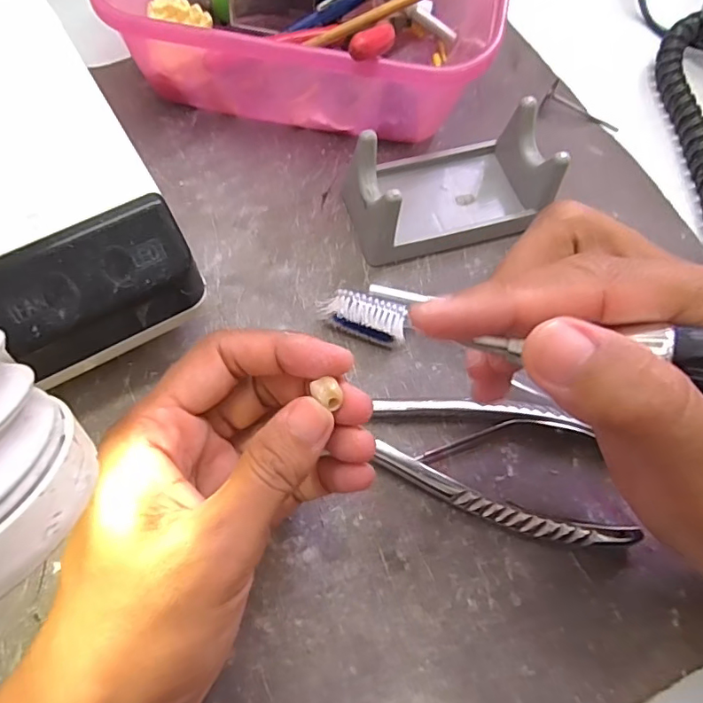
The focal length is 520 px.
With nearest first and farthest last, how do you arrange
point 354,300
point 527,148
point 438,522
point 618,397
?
point 618,397 → point 438,522 → point 354,300 → point 527,148

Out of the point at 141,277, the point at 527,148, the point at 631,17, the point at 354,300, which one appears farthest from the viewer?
the point at 631,17

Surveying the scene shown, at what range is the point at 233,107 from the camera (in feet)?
0.938

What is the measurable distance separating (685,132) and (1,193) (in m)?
0.348

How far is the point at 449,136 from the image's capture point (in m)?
0.301

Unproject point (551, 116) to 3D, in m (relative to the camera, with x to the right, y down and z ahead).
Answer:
(0.114, -0.135, 0.313)

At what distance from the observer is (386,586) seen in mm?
204

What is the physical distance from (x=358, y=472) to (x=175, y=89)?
8.96 inches

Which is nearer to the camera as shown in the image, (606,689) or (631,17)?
(606,689)

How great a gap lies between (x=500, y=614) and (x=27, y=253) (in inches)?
8.61

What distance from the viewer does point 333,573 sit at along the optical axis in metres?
0.204

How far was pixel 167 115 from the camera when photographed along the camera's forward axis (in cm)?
29.0

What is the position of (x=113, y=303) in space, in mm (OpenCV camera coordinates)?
(-89, -18, 188)

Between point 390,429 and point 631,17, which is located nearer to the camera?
point 390,429

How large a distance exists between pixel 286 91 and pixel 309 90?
0.012 metres

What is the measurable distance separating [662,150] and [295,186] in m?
0.219

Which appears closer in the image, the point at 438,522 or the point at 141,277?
the point at 141,277

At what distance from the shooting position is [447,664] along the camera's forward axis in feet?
0.644

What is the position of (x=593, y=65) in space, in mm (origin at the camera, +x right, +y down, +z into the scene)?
(163, -195, 373)

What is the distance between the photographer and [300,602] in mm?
199

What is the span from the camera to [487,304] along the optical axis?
13.0cm

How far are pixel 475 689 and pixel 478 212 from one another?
0.696 feet

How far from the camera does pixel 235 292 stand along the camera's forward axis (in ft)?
0.820
